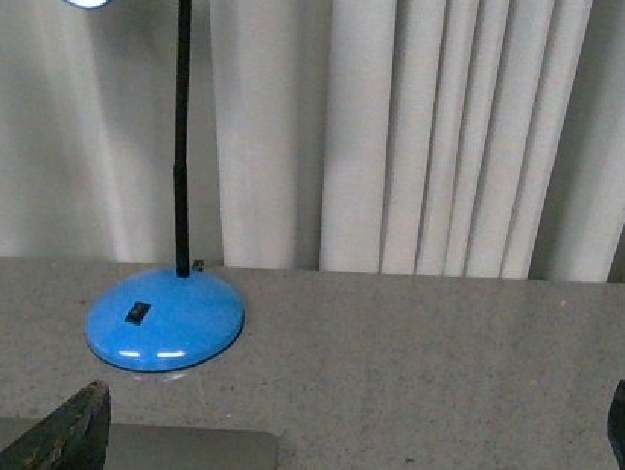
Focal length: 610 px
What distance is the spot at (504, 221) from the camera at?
0.591 meters
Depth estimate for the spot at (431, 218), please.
0.594 meters
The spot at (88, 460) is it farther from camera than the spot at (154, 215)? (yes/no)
No
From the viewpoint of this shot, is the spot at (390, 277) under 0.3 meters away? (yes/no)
No
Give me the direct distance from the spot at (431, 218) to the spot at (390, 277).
0.076 meters
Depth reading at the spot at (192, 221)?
0.643 meters
